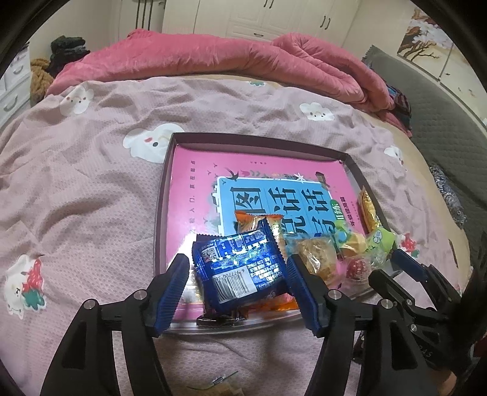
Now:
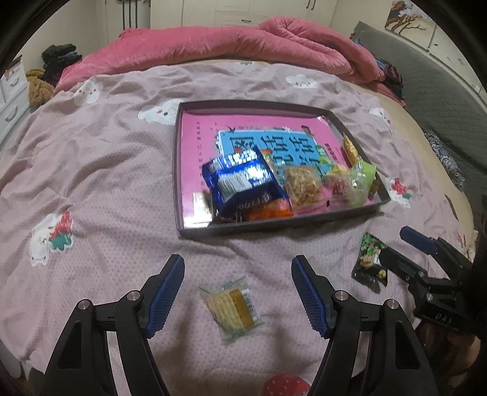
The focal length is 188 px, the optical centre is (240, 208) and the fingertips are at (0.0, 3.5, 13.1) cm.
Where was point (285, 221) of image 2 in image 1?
[287, 318]
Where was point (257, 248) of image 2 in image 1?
[254, 343]
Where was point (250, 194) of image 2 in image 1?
[253, 296]
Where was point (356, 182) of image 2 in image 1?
[375, 263]
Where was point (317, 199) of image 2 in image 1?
[329, 282]
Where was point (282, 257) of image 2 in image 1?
[280, 350]
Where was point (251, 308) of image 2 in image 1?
out of view
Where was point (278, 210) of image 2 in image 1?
[283, 303]
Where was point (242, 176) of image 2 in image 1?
[245, 272]
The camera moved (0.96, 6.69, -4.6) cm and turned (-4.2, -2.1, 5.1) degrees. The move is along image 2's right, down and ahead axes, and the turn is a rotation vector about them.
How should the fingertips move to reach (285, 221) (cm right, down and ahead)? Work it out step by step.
In image 1: (287, 318)
Lens distortion: too large to triangulate
Depth by eye ≈ 18.4 cm
Right of the camera = (x − centre x) × depth / focal length = (285 − 240) × 18.4 / 188 = 4.4 cm
Down from the camera = (y − centre y) × depth / focal length = (221 − 208) × 18.4 / 188 = 1.3 cm
From the fingertips = (right, down, depth) − fingertips = (4.4, 1.3, 18.4) − (0.0, 3.5, 13.1) = (4.4, -2.2, 5.3) cm
Between the fingers? no
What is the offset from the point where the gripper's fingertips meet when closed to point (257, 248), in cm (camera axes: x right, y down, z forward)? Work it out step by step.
In image 1: (254, 343)
Lens distortion: too large to triangulate
Depth by eye ≈ 18.5 cm
Right of the camera = (x − centre x) × depth / focal length = (257 − 240) × 18.5 / 188 = 1.7 cm
Down from the camera = (y − centre y) × depth / focal length = (248 − 208) × 18.5 / 188 = 3.9 cm
From the fingertips = (right, down, depth) − fingertips = (1.7, 3.9, 18.5) − (0.0, 3.5, 13.1) = (1.7, 0.4, 5.4) cm
Between the fingers? no
